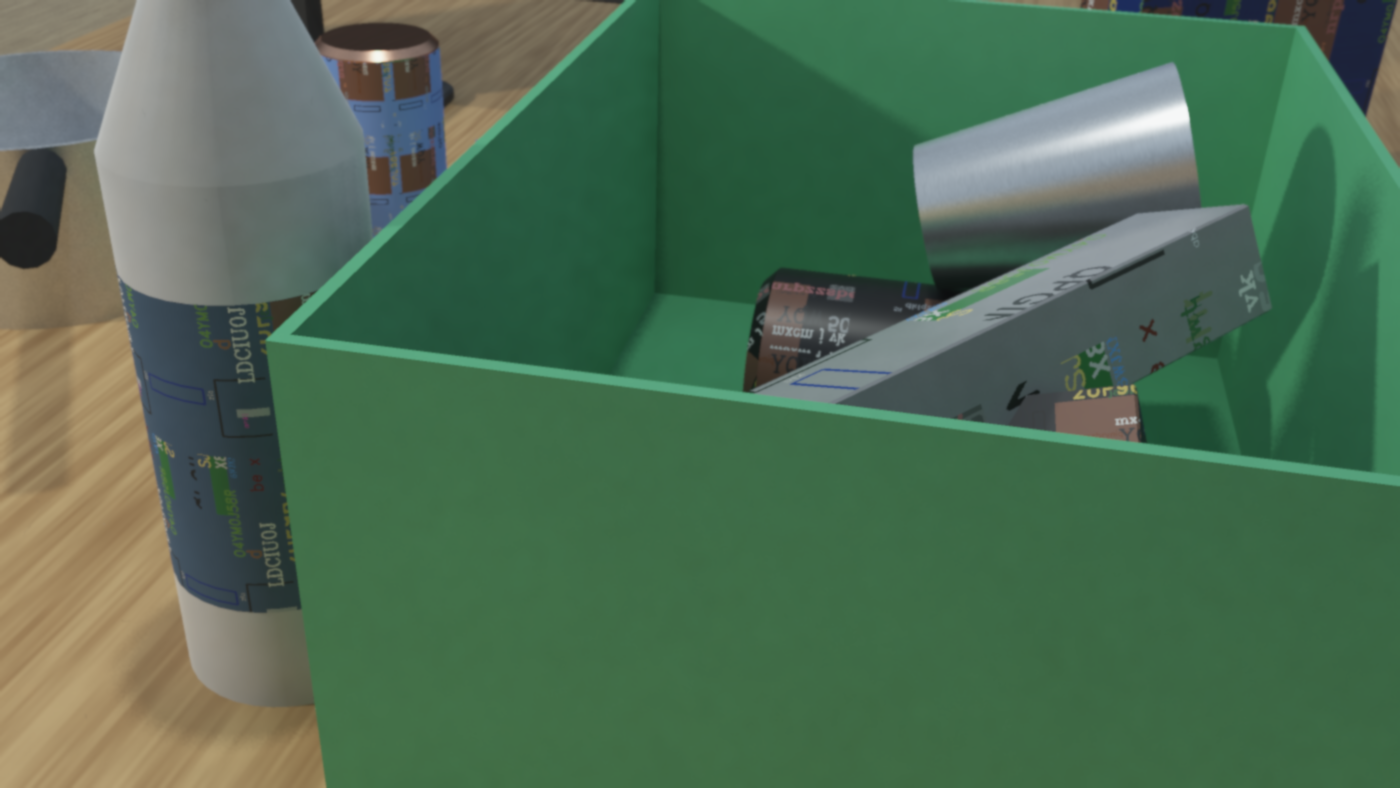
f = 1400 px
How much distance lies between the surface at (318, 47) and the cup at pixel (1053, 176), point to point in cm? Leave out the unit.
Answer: 40.9
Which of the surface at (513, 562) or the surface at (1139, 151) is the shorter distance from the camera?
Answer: surface at (513, 562)
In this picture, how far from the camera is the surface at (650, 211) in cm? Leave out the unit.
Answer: 71.9
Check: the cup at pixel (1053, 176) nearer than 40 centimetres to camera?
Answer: No
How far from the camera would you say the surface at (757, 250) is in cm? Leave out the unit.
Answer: 73.1
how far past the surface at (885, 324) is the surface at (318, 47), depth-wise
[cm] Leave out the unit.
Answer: 18.1
